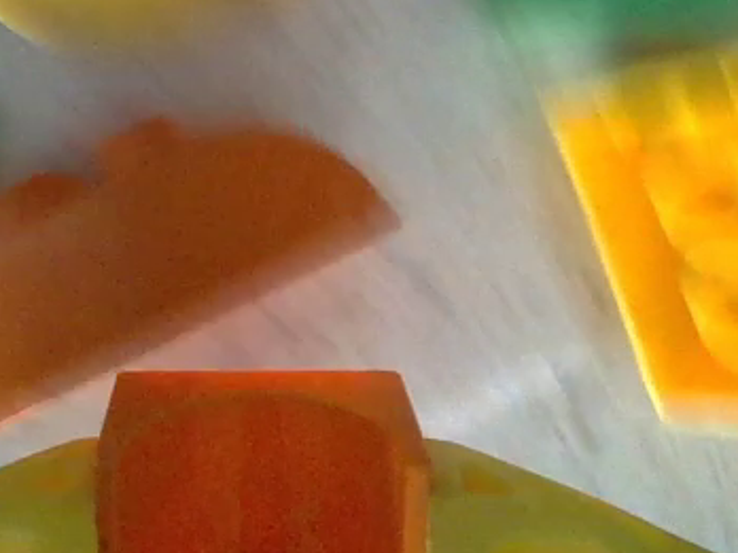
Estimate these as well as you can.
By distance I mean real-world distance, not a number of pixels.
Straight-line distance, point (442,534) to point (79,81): 7.8 cm.
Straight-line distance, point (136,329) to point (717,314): 7.8 cm.
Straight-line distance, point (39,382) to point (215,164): 3.1 cm.
